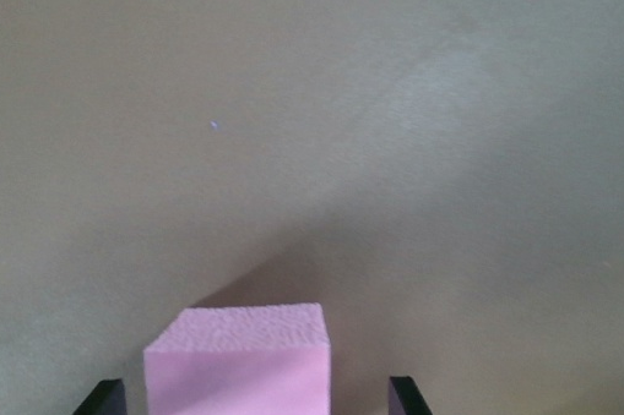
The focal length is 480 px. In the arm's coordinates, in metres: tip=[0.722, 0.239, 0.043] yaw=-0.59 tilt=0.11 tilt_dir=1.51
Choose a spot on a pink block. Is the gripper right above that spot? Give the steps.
Pink block: at (238, 376)
Spot straight below the gripper: (257, 388)
Offset right in the image: about -0.005 m
Offset up in the image: about 0.009 m
Image right, in the arm's axes = (cos(yaw), sin(yaw)) = (cos(-0.59), sin(-0.59)) = (0.831, -0.556)
Image up, in the arm's axes = (-sin(yaw), cos(yaw)) = (0.556, 0.831)
Move = offset right * image right + offset up * image up = -0.005 * (0.831, -0.556) + 0.009 * (0.556, 0.831) = (0.001, 0.010) m
Goal = tip + move = (0.722, 0.239) + (0.001, 0.010) = (0.723, 0.249) m
Distance to move = sqrt(0.001^2 + 0.010^2) = 0.010 m
Lined up (within 0.02 m)? 0.010 < 0.02, so yes
